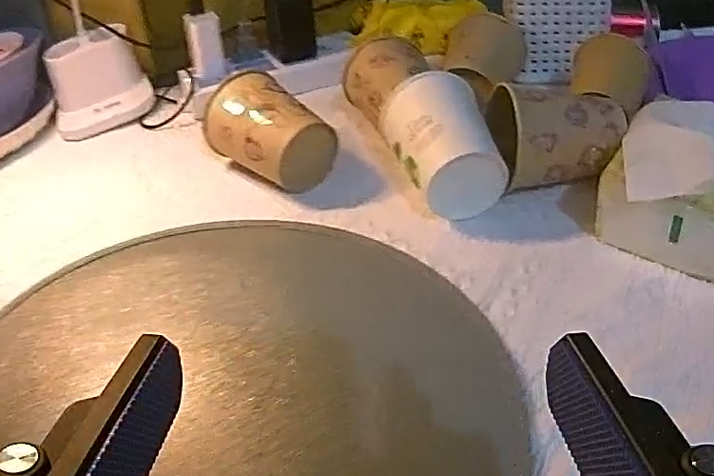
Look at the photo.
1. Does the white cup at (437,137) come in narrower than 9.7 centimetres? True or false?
true
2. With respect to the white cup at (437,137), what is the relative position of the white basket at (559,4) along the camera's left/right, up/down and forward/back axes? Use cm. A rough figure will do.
right: 13 centimetres; up: 13 centimetres; forward: 13 centimetres
